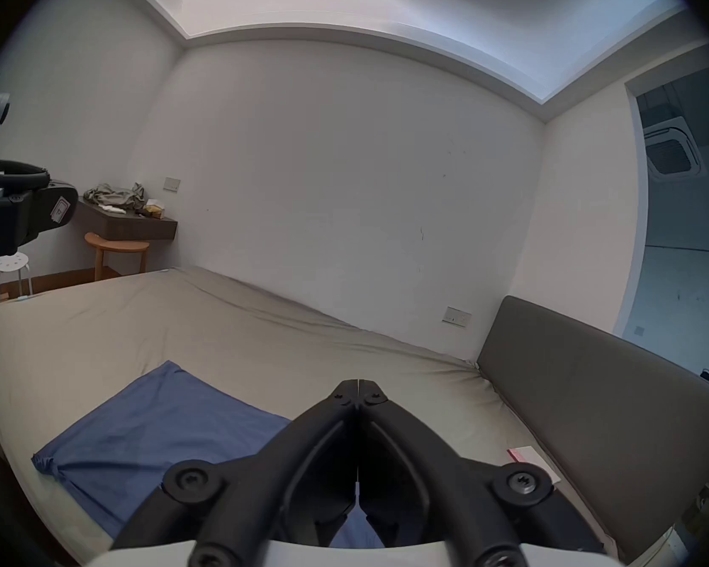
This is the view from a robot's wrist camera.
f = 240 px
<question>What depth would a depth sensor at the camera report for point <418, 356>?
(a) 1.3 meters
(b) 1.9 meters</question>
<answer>(a) 1.3 meters</answer>
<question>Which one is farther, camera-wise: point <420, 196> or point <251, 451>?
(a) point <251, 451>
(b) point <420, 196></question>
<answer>(b) point <420, 196></answer>
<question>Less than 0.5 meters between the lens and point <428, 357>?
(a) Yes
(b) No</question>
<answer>(b) No</answer>
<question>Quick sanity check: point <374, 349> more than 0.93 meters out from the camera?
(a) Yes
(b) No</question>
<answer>(a) Yes</answer>
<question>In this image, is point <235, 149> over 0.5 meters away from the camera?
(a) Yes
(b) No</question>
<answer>(a) Yes</answer>
